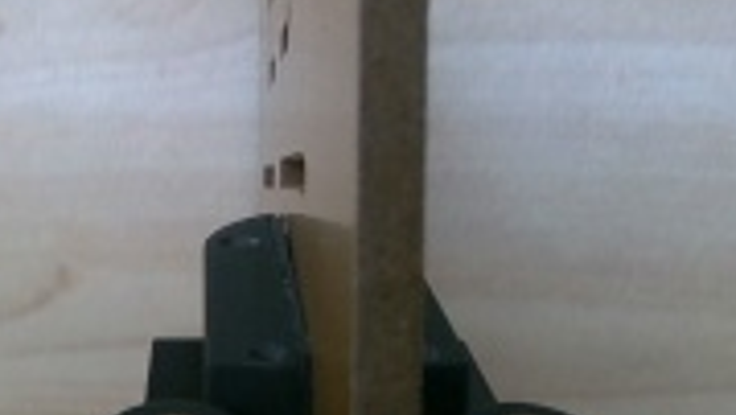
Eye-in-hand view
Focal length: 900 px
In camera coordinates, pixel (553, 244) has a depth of 191mm.
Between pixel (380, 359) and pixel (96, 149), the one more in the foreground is pixel (380, 359).
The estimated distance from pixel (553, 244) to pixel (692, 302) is 29mm.
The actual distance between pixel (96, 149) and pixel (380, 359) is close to 153mm.
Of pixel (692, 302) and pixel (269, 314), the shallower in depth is pixel (269, 314).
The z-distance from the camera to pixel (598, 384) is 189mm.
